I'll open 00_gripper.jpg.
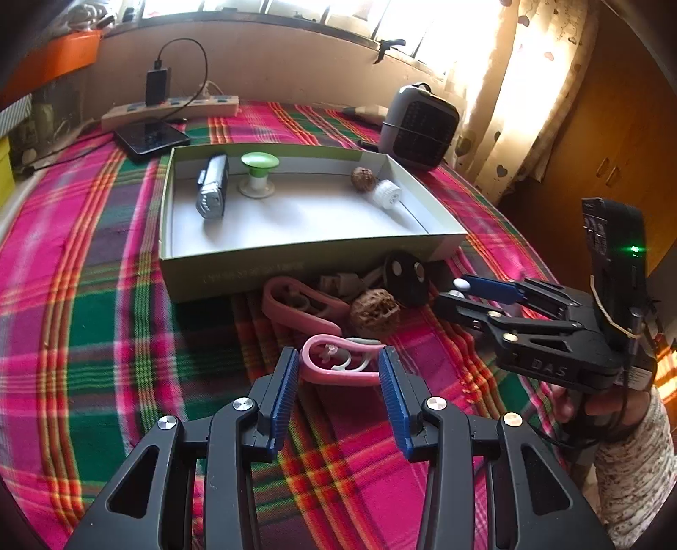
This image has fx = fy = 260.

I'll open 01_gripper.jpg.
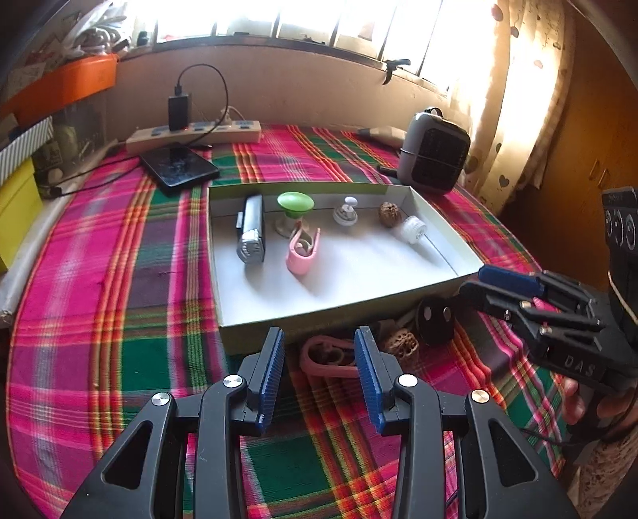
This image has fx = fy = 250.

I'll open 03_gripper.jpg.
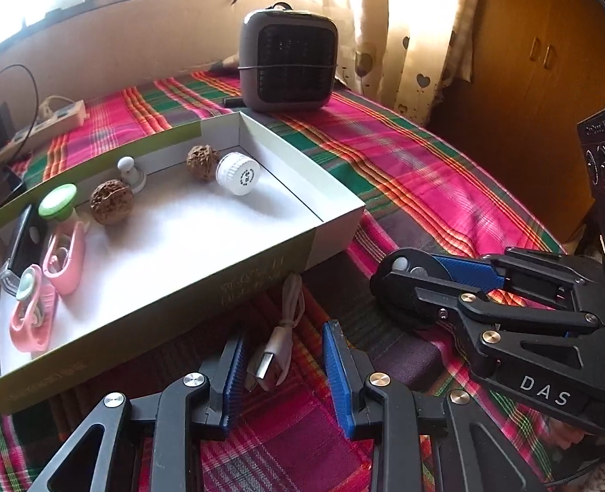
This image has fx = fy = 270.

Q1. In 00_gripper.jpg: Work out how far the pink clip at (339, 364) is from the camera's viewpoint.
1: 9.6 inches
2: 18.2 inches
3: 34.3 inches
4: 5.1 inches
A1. 4

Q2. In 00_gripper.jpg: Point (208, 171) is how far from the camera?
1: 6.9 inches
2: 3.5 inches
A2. 1

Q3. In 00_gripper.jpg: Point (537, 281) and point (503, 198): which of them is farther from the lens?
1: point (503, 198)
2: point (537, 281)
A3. 1

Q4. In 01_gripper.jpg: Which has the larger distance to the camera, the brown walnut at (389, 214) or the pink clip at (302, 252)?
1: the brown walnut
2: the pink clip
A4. 1

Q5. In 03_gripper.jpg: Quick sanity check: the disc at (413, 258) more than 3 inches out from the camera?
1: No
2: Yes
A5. 2

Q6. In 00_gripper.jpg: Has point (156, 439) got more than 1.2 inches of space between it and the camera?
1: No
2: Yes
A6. 2

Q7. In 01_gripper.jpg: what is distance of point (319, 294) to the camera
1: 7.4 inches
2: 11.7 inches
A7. 1

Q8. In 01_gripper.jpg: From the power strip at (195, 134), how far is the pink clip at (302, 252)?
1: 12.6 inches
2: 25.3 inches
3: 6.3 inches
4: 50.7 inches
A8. 1

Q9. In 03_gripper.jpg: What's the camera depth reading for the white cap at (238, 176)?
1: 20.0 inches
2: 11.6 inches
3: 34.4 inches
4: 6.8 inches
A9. 4

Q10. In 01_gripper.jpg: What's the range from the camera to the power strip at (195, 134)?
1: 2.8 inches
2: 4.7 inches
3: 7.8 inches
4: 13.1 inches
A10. 4

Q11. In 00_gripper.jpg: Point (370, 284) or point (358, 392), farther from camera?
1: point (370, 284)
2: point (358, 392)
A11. 1

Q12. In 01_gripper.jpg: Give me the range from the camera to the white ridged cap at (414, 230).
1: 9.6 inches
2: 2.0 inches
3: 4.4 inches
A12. 1

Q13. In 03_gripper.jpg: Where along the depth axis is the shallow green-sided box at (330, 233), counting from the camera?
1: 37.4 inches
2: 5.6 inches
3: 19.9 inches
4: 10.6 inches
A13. 2

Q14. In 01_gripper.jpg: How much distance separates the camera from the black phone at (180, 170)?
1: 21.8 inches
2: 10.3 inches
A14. 2

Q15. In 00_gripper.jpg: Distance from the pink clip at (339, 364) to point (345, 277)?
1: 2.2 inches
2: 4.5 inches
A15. 1

